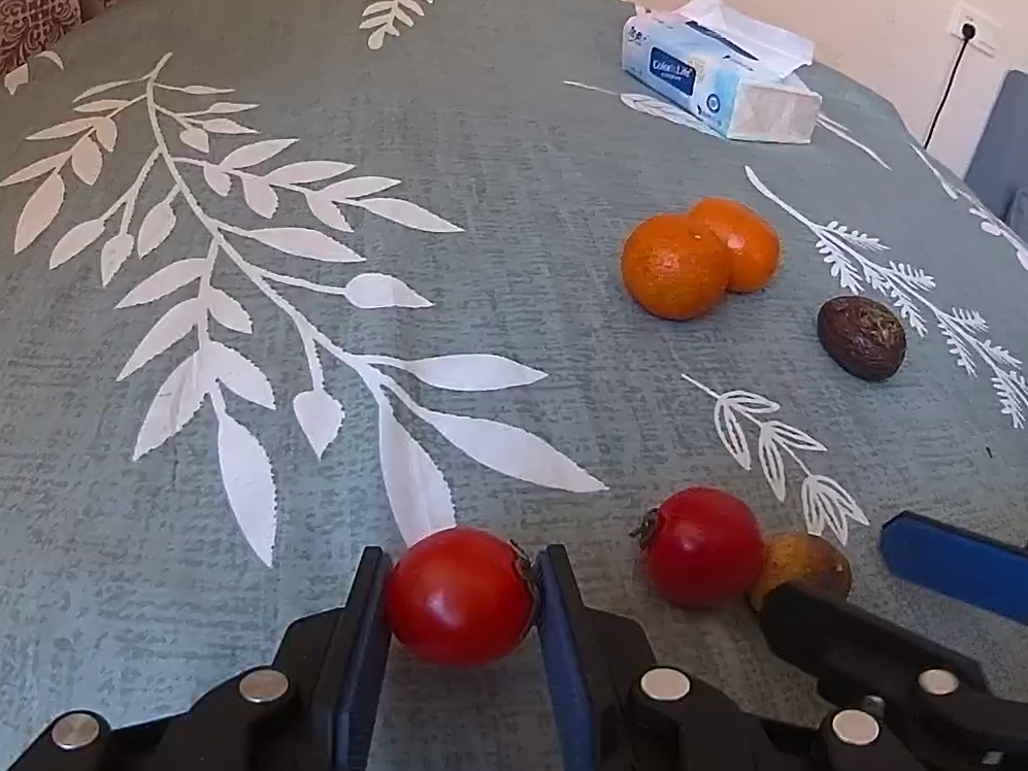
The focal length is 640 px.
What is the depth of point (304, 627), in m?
0.10
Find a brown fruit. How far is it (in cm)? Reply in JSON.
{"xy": [801, 564], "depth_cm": 13.3}
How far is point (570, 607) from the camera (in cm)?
9.9
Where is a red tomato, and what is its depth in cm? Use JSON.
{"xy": [461, 597], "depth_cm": 10.5}
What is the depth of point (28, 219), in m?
0.21
